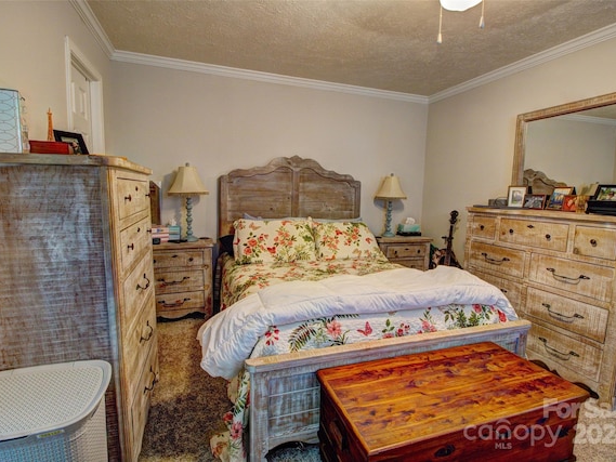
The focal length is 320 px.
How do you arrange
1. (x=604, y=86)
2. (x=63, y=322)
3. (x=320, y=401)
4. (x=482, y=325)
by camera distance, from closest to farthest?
(x=63, y=322) < (x=320, y=401) < (x=482, y=325) < (x=604, y=86)

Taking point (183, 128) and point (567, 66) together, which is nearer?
point (567, 66)

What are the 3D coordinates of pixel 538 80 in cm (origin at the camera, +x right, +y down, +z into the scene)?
(196, -128, 270)

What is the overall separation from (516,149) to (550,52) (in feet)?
2.54

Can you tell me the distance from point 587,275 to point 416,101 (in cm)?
277

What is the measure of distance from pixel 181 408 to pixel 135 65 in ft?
9.66

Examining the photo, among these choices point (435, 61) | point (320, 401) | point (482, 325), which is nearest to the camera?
point (320, 401)

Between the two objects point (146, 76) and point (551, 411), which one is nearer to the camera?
point (551, 411)

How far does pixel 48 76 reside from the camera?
65.9 inches

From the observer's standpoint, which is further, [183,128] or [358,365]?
[183,128]

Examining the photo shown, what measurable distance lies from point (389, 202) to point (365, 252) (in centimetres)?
109

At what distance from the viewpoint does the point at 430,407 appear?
1.19m

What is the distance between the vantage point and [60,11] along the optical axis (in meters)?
1.80

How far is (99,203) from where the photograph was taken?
111 centimetres

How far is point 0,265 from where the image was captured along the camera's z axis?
3.49 feet

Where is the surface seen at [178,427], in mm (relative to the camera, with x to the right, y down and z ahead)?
(-682, 1036, 1673)

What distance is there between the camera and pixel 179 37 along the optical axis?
2564mm

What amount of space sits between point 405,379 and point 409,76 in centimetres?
301

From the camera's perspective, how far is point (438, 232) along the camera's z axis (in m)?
3.88

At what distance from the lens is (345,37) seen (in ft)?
8.08

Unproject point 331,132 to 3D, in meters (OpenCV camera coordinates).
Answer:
(0.28, -1.14, 3.69)

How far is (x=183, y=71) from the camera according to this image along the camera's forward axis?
3.12 m

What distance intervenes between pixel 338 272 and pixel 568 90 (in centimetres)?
230
